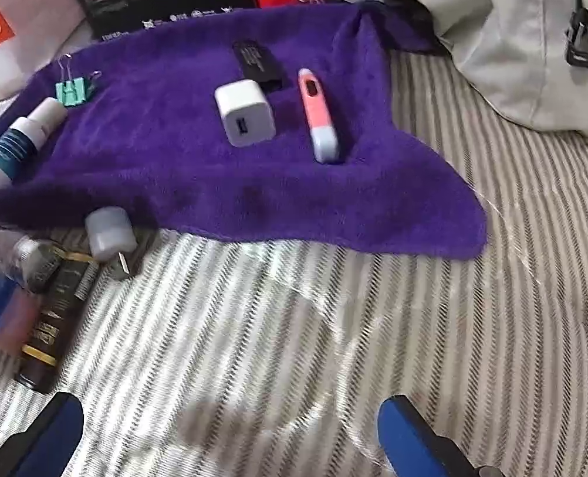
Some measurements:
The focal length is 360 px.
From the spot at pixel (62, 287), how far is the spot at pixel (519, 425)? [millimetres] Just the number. 218
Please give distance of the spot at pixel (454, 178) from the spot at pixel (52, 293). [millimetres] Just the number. 199
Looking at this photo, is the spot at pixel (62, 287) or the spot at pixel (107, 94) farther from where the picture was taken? spot at pixel (107, 94)
